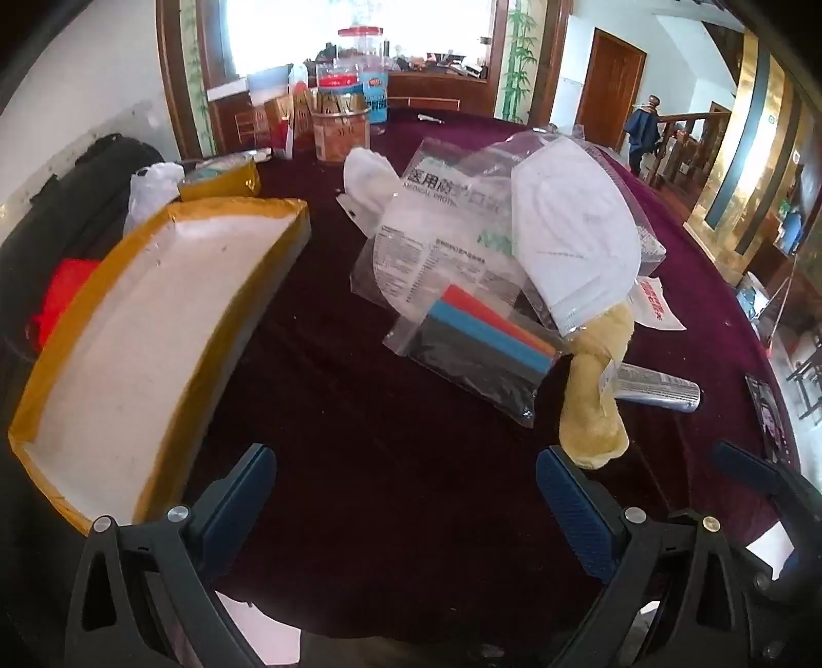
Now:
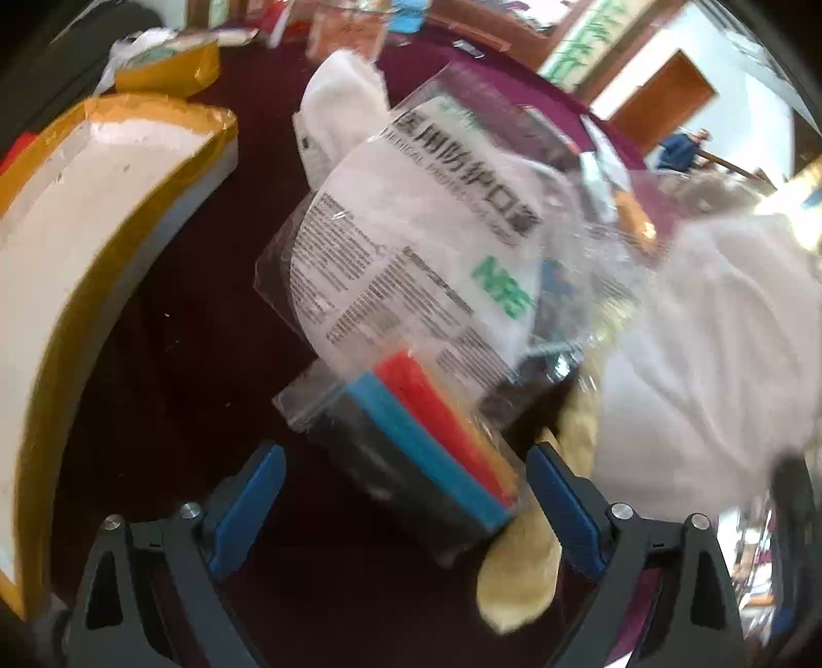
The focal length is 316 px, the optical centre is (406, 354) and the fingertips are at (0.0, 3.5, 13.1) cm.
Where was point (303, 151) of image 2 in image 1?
[352, 217]
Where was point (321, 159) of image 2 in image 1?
[369, 217]
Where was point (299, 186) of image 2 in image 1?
[359, 237]
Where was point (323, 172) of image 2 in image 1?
[373, 223]
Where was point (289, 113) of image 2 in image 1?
[331, 198]
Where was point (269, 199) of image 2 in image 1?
[342, 247]
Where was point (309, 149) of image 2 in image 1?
[356, 215]
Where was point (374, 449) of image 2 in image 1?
[453, 345]
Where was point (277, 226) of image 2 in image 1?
[353, 259]
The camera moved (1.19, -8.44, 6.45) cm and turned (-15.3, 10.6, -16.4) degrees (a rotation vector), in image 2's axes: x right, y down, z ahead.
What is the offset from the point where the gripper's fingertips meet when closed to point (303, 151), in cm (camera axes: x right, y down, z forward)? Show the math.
In image 1: (352, 217)
Lens distortion: too large to triangulate
Estimated depth ≈ 14.0 cm
Right of the camera ≈ -5.6 cm
Down from the camera ≈ -11.1 cm
Offset = (right, down, depth) - fingertips = (-5.6, -11.1, 14.0) - (0.0, 3.5, 13.1) = (-5.6, -14.6, 0.9) cm
Between the fingers? no
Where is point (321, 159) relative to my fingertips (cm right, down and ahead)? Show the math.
In image 1: (369, 217)
Lens distortion: too large to triangulate
Estimated depth ≈ 13.8 cm
Right of the camera ≈ -4.4 cm
Down from the camera ≈ -10.2 cm
Offset = (right, down, depth) - fingertips = (-4.4, -10.2, 13.8) - (0.0, 3.5, 13.1) = (-4.4, -13.7, 0.7) cm
Between the fingers? no
